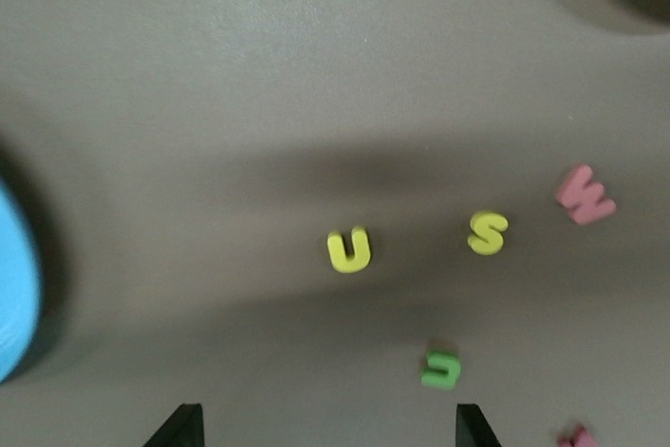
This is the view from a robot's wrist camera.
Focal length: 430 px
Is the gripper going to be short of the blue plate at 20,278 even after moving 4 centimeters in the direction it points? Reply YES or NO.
YES
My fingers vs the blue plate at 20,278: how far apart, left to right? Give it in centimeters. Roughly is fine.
Something like 17 centimeters left.
